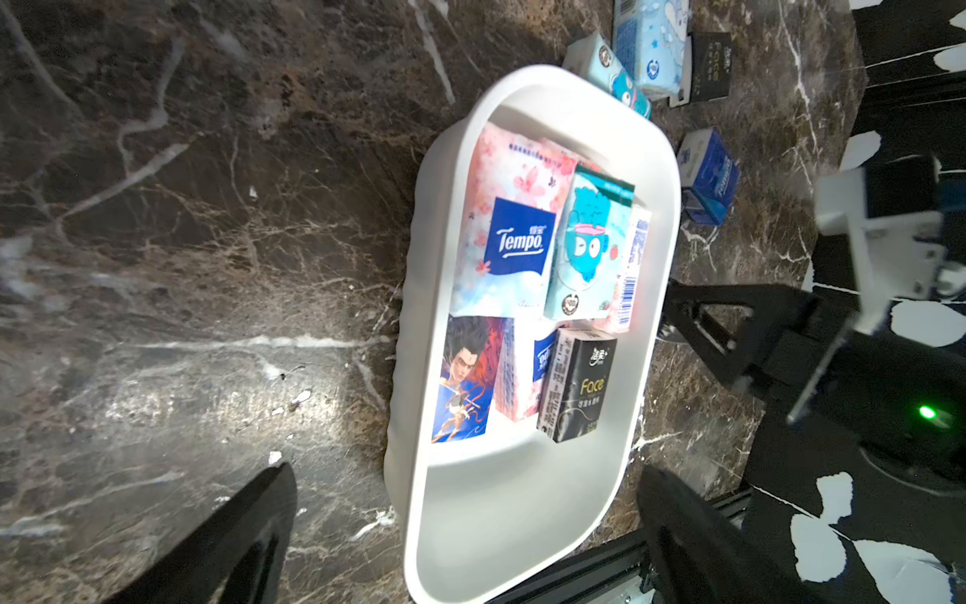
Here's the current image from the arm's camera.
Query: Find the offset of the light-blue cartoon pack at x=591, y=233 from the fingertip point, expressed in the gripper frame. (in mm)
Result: Right 59 millimetres, up 36 millimetres, forward 101 millimetres
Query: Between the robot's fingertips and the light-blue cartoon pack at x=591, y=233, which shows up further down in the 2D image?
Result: The robot's fingertips
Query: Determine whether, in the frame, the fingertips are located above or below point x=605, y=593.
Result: Above
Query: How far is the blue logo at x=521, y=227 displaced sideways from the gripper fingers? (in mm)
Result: Right 20 millimetres
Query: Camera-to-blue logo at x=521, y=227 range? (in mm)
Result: 143 millimetres
